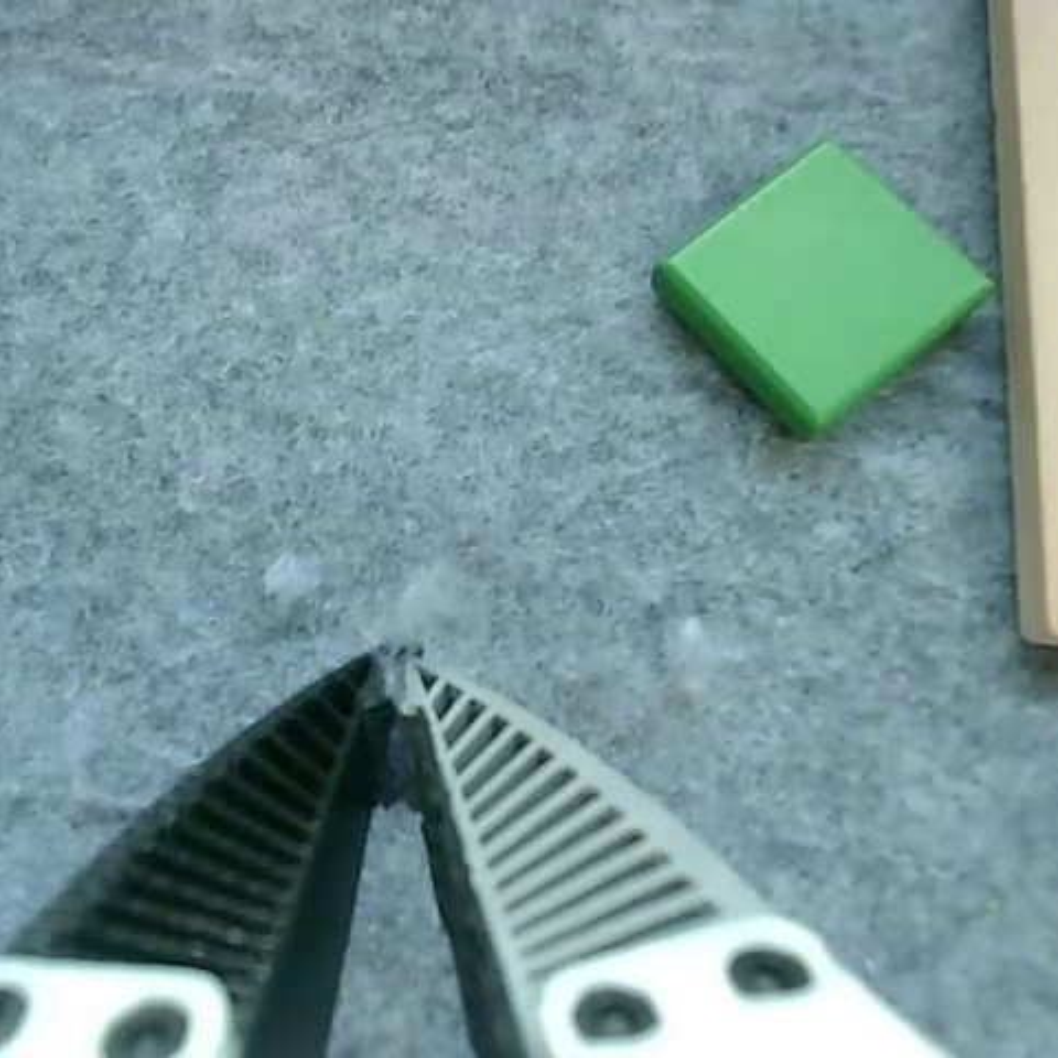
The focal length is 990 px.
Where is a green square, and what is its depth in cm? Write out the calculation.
Pixel: (821, 283)
Edges: (724, 365), (909, 208)
Span in the image = √((909 − 724)² + (365 − 208)²) = 243 px
Actual span ≈ 3.6 cm
Distance from the camera = focal length × actual span ÷ span in the image = 990 × 3.6 ÷ 243 = 14.7 cm
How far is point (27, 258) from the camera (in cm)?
17.2
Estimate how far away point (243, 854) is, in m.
0.094
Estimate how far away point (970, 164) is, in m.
0.160
